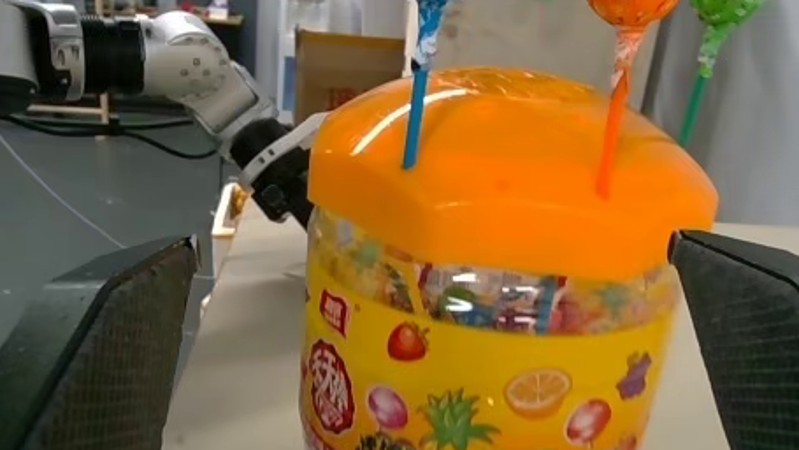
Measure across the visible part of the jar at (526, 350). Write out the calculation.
True size ≈ 12.6 cm
Edges: (304, 342), (664, 355)
Size in pixels = √((664 − 304)² + (355 − 342)²) = 360 px
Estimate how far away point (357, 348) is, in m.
0.225
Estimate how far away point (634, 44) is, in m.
0.194
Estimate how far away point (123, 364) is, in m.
0.075
